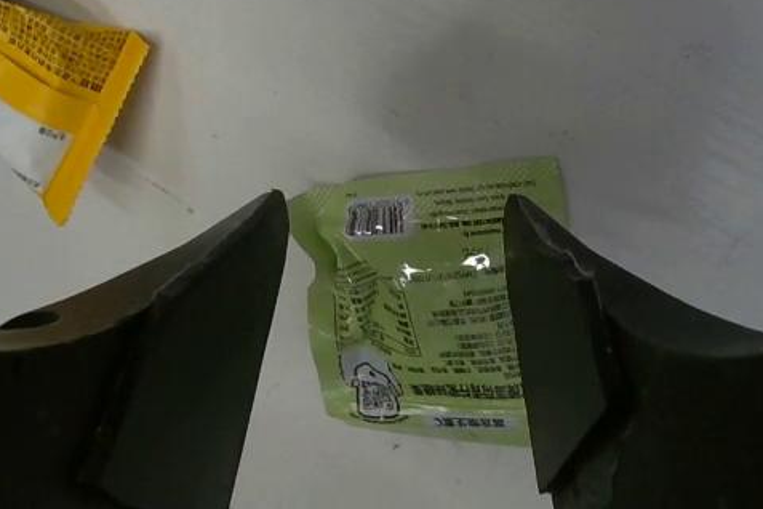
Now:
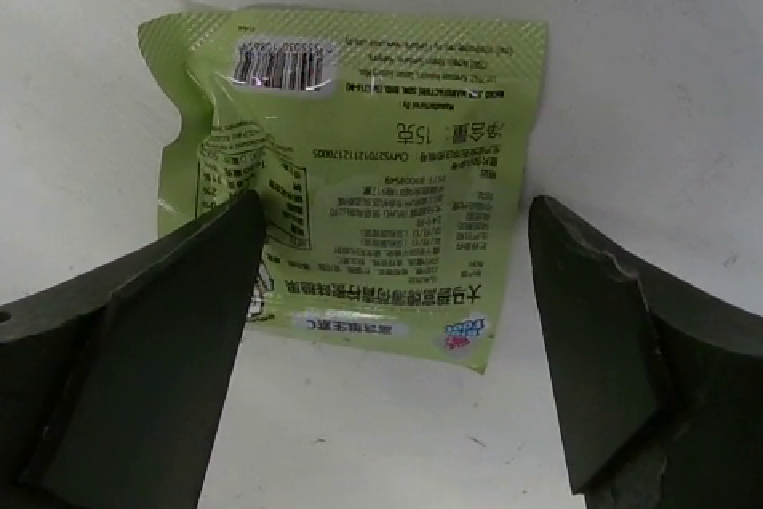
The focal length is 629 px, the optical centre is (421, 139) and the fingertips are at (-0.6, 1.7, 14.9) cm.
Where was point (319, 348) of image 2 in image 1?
[460, 448]
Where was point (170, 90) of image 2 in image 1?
[305, 246]
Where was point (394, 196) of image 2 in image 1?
[473, 305]
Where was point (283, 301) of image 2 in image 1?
[413, 403]
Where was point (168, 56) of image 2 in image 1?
[303, 222]
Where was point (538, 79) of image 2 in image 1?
[561, 200]
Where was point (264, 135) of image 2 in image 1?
[374, 270]
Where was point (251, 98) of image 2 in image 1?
[361, 244]
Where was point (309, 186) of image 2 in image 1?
[409, 304]
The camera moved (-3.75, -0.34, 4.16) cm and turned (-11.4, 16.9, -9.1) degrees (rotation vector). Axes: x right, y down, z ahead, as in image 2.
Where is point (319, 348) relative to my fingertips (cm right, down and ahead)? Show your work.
Match in image 1: (460, 448)
Lens distortion: small
Without the rotation = (460, 448) rotated by (11.4, -16.9, 9.1) degrees = (237, 300)
Disparity in x = 237 − 319 = -82 px
Pixels from centre = 237 − 421 = -184 px
Depth = (focal length × move right − pixels from centre × move ahead) ÷ disparity = (629 × (-3.75) − (-184) × 4.16) ÷ (-82) = (-2358.75 − (-765.44)) ÷ (-82) = -1593.31 ÷ (-82) = 19.4 cm
Right of the camera = (x − centre x) × depth ÷ focal length = (319 − 421) × 19.4 ÷ 629 = -3.1 cm
Down from the camera = (y − centre y) × depth ÷ focal length = (348 − 139) × 19.4 ÷ 629 = 6.4 cm
Offset = (right, down, depth) − fingertips = (-3.1, 6.4, 19.4) − (-0.6, 1.7, 14.9) = (-2.5, 4.7, 4.5) cm
If I closed now, would that point be between the fingertips? no
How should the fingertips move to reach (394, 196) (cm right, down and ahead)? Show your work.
Match in image 1: (473, 305)
Lens distortion: small
Without the rotation = (473, 305) rotated by (11.4, -16.9, 9.1) degrees = (270, 169)
Disparity in x = 270 − 394 = -124 px
Pixels from centre = 270 − 421 = -151 px
Depth = (focal length × move right − pixels from centre × move ahead) ÷ disparity = (629 × (-3.75) − (-151) × 4.16) ÷ (-124) = (-2358.75 − (-628.16)) ÷ (-124) = -1730.59 ÷ (-124) = 14.0 cm
Right of the camera = (x − centre x) × depth ÷ focal length = (394 − 421) × 14.0 ÷ 629 = -0.6 cm
Down from the camera = (y − centre y) × depth ÷ focal length = (196 − 139) × 14.0 ÷ 629 = 1.3 cm
Offset = (right, down, depth) − fingertips = (-0.6, 1.3, 14.0) − (-0.6, 1.7, 14.9) = (0.0, -0.4, -0.9) cm
If I closed now, would that point be between the fingertips? yes
